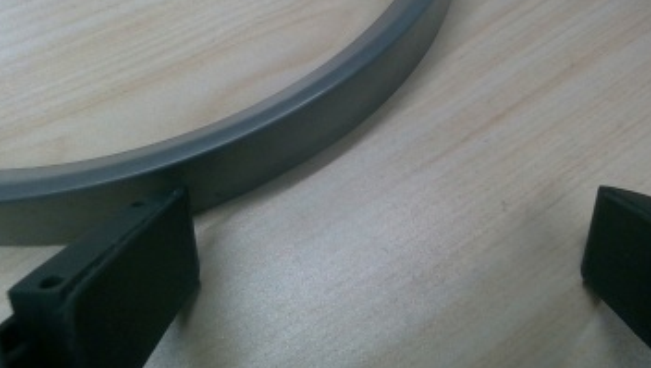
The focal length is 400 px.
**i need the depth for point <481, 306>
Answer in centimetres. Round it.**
Approximately 9 centimetres.

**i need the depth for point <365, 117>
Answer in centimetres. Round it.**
Approximately 12 centimetres.

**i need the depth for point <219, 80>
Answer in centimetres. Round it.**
Approximately 13 centimetres.

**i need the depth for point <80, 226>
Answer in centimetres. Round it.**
Approximately 9 centimetres.

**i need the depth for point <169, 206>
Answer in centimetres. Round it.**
Approximately 8 centimetres.

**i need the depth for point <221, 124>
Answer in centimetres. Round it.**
Approximately 9 centimetres.

